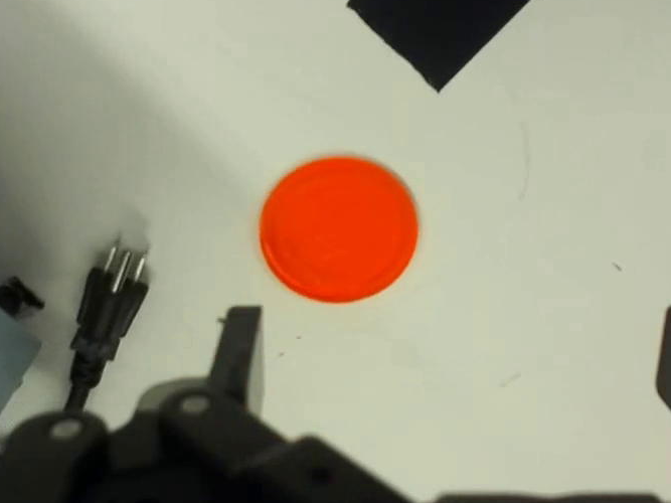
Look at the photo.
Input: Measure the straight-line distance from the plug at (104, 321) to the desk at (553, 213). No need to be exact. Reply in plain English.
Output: Straight line: 195 millimetres.
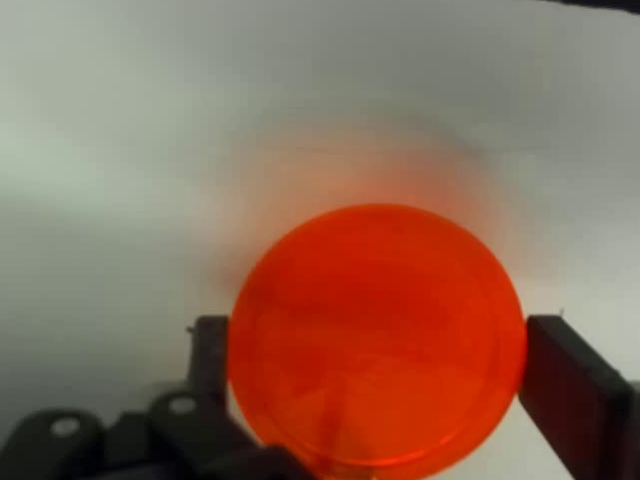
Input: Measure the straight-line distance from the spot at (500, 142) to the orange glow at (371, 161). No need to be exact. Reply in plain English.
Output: Straight line: 31 millimetres.
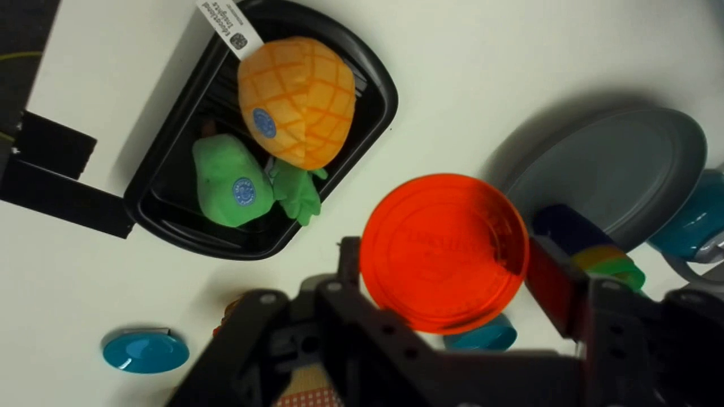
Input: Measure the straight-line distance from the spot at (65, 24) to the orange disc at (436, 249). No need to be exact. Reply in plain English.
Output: Straight line: 302 millimetres.
